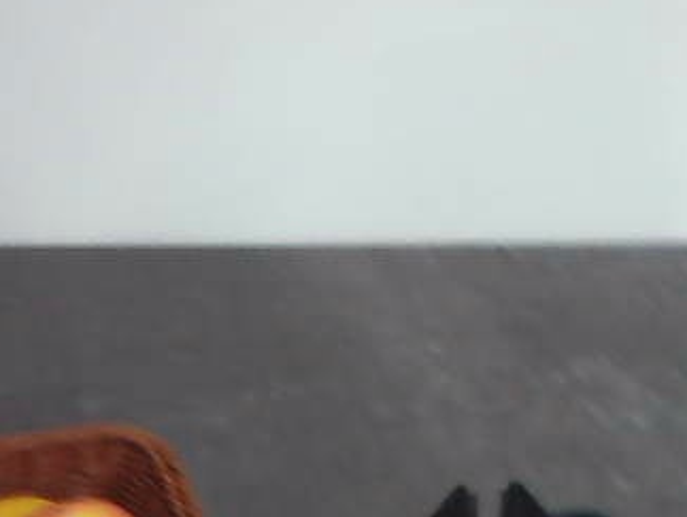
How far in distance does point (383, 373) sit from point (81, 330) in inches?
8.75

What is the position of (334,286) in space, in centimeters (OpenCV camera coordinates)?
(-0.7, 2.4, 85.8)

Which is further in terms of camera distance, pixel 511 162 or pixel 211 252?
pixel 511 162

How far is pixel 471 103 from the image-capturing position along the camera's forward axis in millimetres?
872

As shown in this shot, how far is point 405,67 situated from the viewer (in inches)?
32.65

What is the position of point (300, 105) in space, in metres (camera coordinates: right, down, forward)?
(-0.034, -0.127, 0.820)

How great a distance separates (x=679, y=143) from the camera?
98.3cm

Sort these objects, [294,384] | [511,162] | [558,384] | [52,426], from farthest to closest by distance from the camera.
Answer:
[511,162], [558,384], [294,384], [52,426]

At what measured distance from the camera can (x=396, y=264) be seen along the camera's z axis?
2.981 feet

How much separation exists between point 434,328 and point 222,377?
0.20 m

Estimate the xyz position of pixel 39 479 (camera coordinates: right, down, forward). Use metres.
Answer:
(-0.158, 0.117, 0.538)

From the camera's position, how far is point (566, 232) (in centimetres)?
100.7

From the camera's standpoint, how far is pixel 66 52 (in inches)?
28.90

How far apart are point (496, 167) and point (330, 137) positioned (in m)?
0.18

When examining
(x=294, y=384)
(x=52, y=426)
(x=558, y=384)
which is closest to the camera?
(x=52, y=426)

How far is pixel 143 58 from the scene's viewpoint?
0.76 meters

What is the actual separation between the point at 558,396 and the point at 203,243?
0.34m

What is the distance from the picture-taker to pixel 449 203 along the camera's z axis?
3.060ft

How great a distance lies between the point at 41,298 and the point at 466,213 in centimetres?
39.7

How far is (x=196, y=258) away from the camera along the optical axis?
851 mm

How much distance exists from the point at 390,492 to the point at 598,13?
0.48 metres

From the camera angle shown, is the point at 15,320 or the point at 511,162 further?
the point at 511,162
